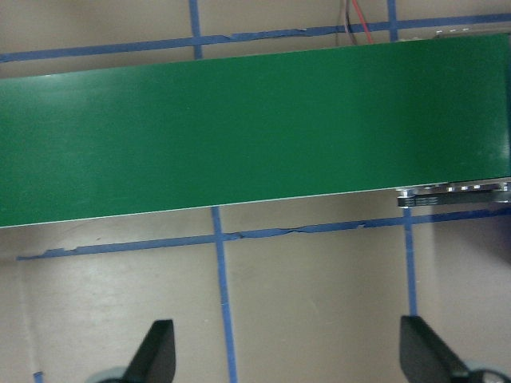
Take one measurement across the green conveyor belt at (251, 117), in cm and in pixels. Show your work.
Physical span ≈ 14.3 cm
Endpoints: (246, 57), (260, 199)
Span in the image = √((260 − 246)² + (199 − 57)²) = 143 px
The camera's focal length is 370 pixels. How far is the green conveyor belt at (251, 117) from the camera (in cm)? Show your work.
Distance = focal length × physical span ÷ span in the image = 370 × 14.3 ÷ 143 = 37.0 cm
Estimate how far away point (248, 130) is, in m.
0.371
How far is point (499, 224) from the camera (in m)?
0.459
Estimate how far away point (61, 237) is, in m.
0.447
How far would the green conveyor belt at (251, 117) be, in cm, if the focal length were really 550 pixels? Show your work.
Distance = focal length × physical span ÷ span in the image = 550 × 14.3 ÷ 143 = 55.0 cm
